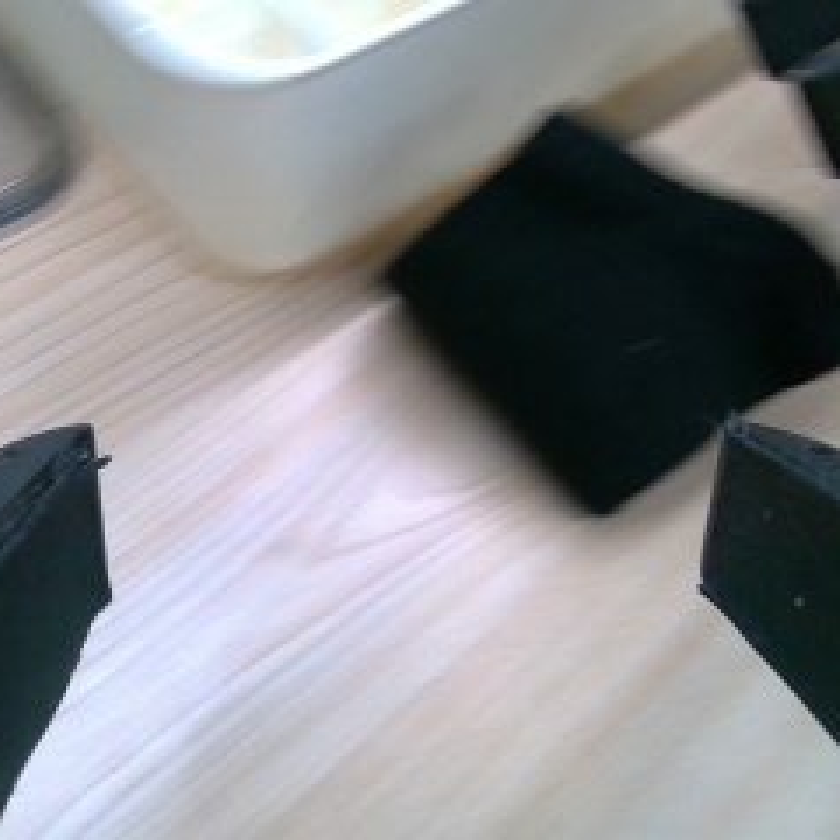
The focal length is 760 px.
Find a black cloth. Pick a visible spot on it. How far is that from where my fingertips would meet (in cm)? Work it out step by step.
Where the fingertips would meet: at (390, 470), depth ~ 11.4 cm
Black cloth: at (628, 306), depth ~ 19.0 cm
Ahead = object depth - fingertip depth = 19.0 - 11.4 = 7.6 cm
Right of the fingertips ~ 6.6 cm
Down from the fingertips ~ -3.6 cm
Distance = sqrt(ahead**2 + right**2 + down**2) = sqrt(7.6**2 + 6.6**2 + (-3.6)**2) = 10.7 cm
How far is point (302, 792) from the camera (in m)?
0.16
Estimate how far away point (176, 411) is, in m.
0.21
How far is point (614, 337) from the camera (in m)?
0.19
